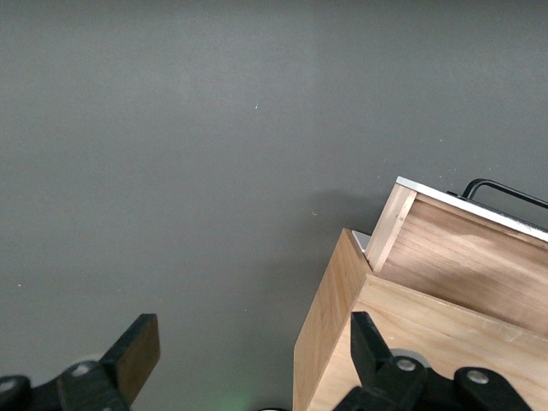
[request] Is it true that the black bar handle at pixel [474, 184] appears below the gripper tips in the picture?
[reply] no
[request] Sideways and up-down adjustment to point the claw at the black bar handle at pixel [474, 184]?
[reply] 25.0cm to the right, 7.1cm up
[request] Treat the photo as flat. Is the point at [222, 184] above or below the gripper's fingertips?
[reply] above
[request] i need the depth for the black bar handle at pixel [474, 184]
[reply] 39.9cm
